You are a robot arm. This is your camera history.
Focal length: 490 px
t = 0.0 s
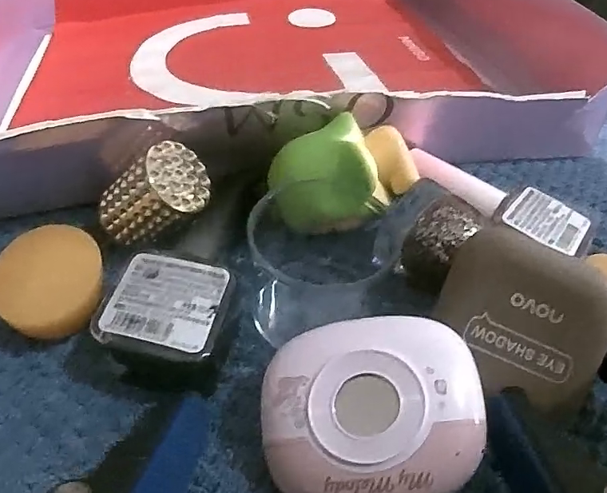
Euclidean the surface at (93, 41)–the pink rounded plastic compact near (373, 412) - 0.290 meters
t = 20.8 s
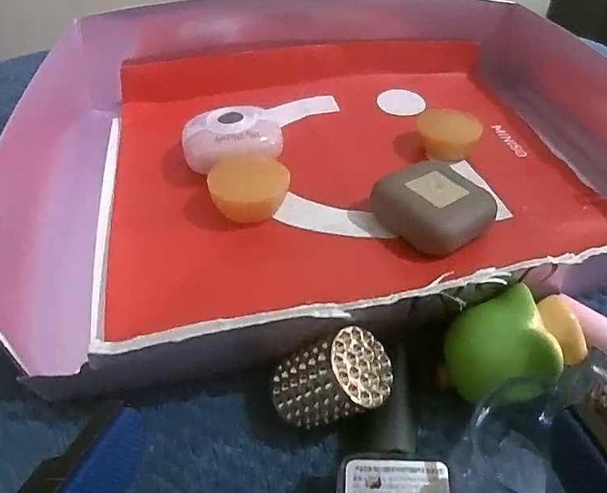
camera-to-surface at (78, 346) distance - 0.170 meters
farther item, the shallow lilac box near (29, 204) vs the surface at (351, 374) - The shallow lilac box near (29, 204)
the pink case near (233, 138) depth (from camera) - 0.235 meters
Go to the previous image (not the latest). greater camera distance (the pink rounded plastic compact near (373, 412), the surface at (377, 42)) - The surface at (377, 42)
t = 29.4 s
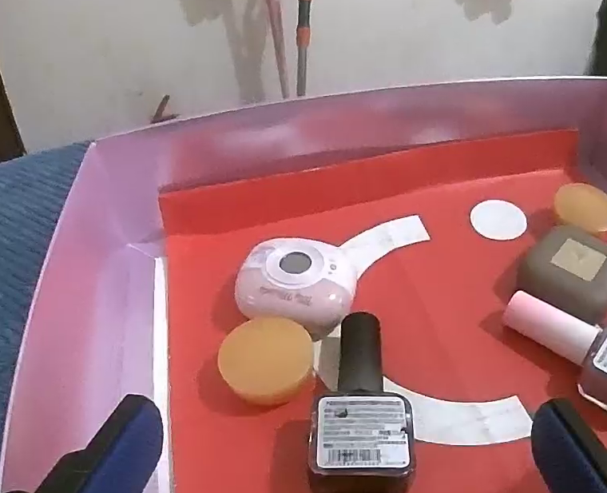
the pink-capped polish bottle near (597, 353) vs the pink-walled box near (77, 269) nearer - The pink-capped polish bottle
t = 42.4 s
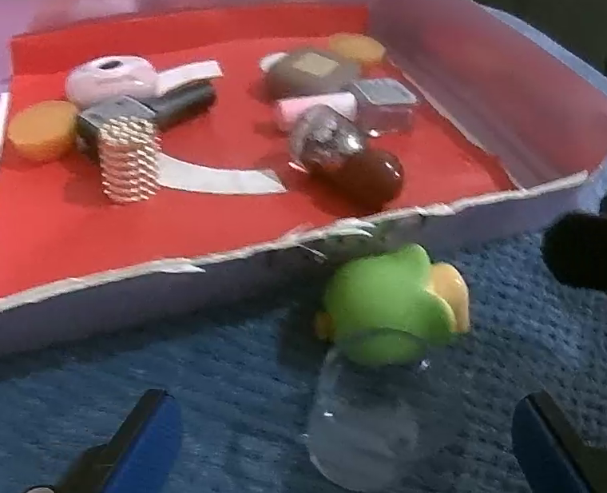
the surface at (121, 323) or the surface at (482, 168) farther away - The surface at (482, 168)
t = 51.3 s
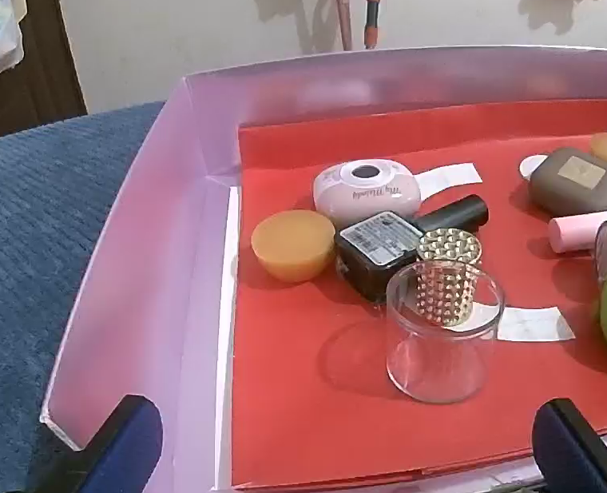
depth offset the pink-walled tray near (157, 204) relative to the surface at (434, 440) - 0.053 meters
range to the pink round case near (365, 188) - 0.227 meters
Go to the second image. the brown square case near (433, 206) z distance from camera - 0.206 meters
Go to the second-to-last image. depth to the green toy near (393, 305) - 0.143 meters
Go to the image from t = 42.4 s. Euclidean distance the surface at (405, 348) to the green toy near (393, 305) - 0.015 meters
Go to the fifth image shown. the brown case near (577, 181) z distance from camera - 0.228 meters
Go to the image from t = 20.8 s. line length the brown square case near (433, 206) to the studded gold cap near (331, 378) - 0.103 meters
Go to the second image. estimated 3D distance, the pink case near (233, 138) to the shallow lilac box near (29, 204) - 0.102 meters
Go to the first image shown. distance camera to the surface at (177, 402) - 0.102 meters
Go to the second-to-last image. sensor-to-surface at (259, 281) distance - 0.160 meters
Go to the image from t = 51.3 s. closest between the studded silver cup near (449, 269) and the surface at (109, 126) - The studded silver cup near (449, 269)
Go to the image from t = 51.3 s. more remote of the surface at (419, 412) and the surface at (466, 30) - The surface at (466, 30)
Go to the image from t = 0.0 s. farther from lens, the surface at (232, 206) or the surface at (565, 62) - The surface at (565, 62)
